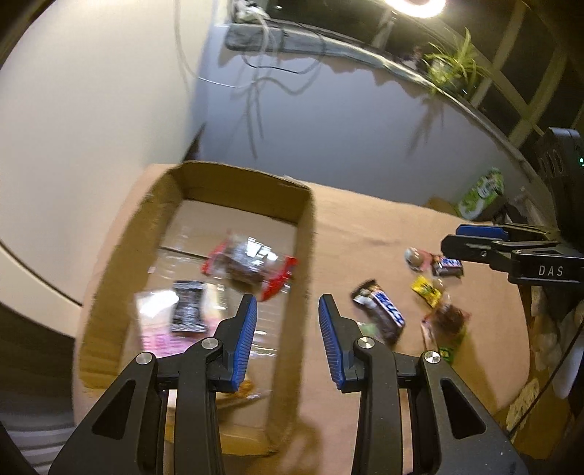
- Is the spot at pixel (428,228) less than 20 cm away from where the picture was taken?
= No
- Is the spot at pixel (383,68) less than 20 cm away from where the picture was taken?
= No
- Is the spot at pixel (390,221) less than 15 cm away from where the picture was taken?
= No
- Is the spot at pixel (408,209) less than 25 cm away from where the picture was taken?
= No
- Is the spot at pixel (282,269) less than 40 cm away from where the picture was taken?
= Yes
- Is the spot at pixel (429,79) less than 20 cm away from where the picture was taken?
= No
